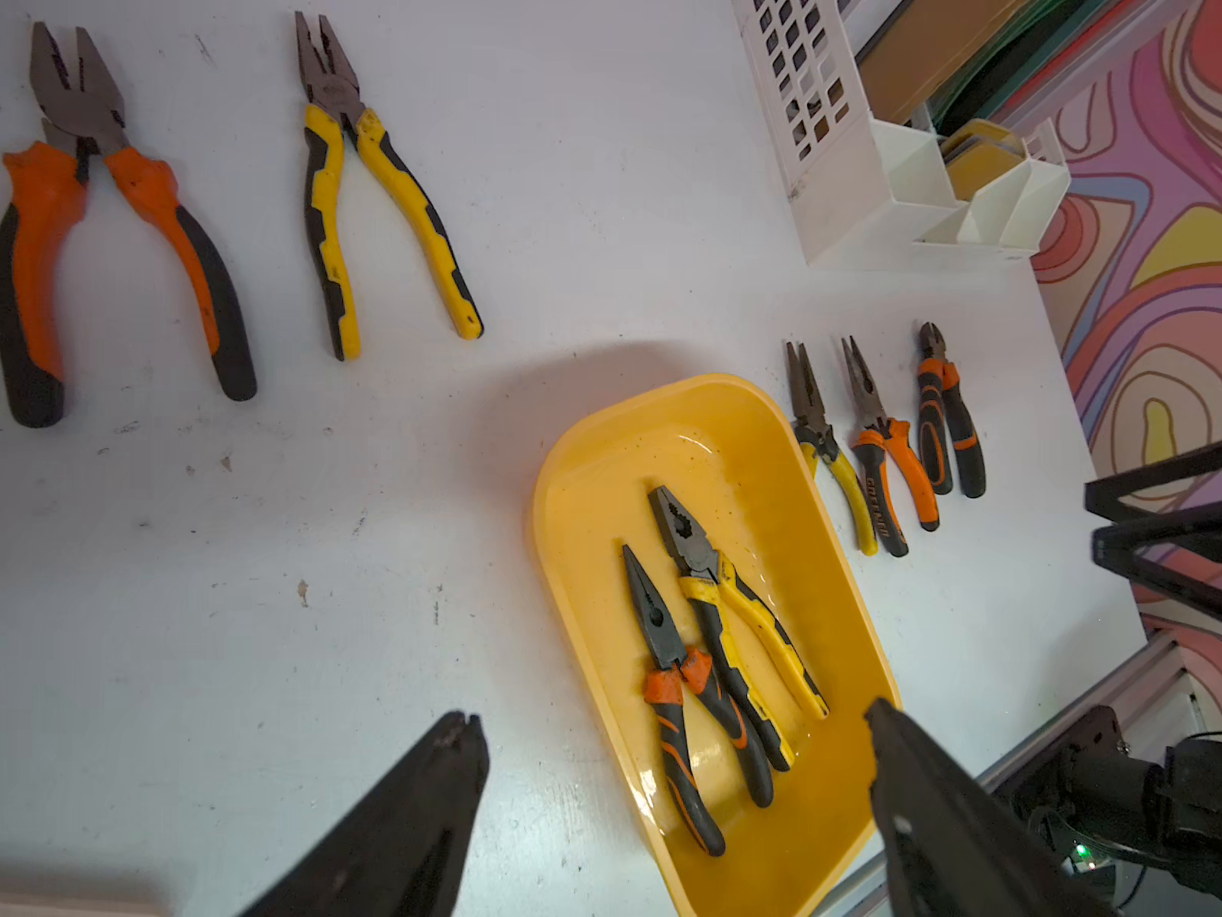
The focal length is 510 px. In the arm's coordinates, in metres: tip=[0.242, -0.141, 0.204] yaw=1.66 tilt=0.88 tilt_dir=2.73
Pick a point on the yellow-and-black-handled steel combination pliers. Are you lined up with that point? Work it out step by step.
Yellow-and-black-handled steel combination pliers: at (339, 112)
Going straight down, the gripper lands at: (475, 658)
Offset right in the picture ≈ -0.094 m
Offset up in the picture ≈ 0.254 m
Picture right, in the arm's axes = (cos(yaw), sin(yaw)) = (cos(1.66), sin(1.66)) = (-0.089, 0.996)
Picture up, in the arm's axes = (-sin(yaw), cos(yaw)) = (-0.996, -0.089)
Move = offset right × picture right + offset up × picture up = -0.094 × (-0.089, 0.996) + 0.254 × (-0.996, -0.089) = (-0.245, -0.116) m
Target = tip + move = (0.242, -0.141) + (-0.245, -0.116) = (-0.003, -0.257) m
Length of the move = √((-0.245)² + (-0.116)²) = 0.271 m
Lined up (within 0.02 m)? 0.271 ≥ 0.02, so no
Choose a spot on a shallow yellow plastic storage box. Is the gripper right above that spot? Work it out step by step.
Shallow yellow plastic storage box: at (700, 437)
Going straight down, the gripper lands at: (475, 658)
Offset right in the picture ≈ 0.128 m
Offset up in the picture ≈ 0.123 m
Picture right, in the arm's axes = (cos(yaw), sin(yaw)) = (cos(1.66), sin(1.66)) = (-0.089, 0.996)
Picture up, in the arm's axes = (-sin(yaw), cos(yaw)) = (-0.996, -0.089)
Move = offset right × picture right + offset up × picture up = 0.128 × (-0.089, 0.996) + 0.123 × (-0.996, -0.089) = (-0.134, 0.117) m
Target = tip + move = (0.242, -0.141) + (-0.134, 0.117) = (0.108, -0.024) m
Length of the move = √((-0.134)² + 0.117²) = 0.178 m
Lined up (within 0.02 m)? 0.178 ≥ 0.02, so no
